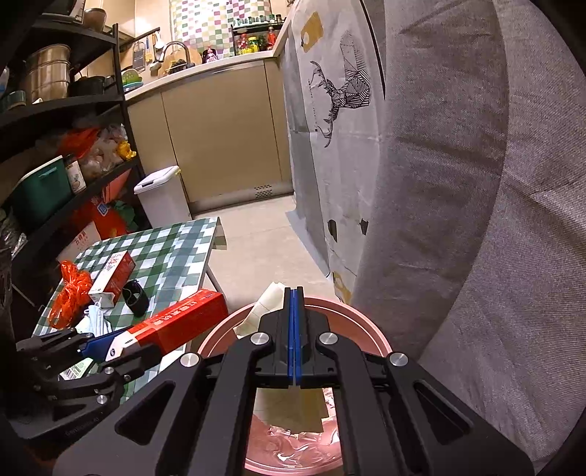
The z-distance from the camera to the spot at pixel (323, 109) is 14.9 in.
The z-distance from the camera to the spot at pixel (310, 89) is 16.1 in.
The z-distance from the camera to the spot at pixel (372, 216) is 8.9 in.
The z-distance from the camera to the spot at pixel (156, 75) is 43.6 in.
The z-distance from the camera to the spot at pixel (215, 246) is 18.9 in.
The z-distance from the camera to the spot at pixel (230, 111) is 38.0 in.
